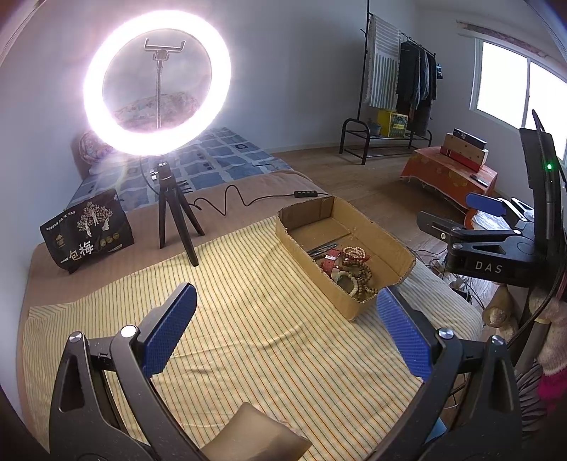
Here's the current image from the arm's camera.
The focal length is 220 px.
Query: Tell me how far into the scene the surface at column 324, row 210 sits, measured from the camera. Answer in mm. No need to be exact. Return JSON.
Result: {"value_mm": 518}
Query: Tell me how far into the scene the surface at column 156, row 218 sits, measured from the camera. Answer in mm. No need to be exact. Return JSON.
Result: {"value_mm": 523}
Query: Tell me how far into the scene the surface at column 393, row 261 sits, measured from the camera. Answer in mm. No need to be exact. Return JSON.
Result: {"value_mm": 397}
